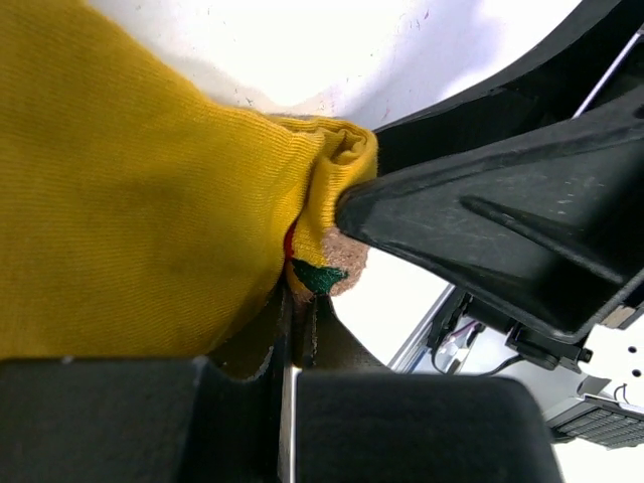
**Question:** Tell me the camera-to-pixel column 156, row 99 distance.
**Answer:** 8.0 cm, roughly.

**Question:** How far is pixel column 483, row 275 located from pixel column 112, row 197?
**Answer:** My estimate is 10.4 cm.

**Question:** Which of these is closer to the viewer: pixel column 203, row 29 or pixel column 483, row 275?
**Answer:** Pixel column 203, row 29 is nearer.

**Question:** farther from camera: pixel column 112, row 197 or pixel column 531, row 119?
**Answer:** It would be pixel column 531, row 119.

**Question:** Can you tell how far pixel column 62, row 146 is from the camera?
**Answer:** Somewhere near 7.4 cm.

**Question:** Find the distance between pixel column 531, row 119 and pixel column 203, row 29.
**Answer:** They're about 11.4 cm apart.

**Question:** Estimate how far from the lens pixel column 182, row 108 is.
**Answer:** I'd estimate 8.5 cm.

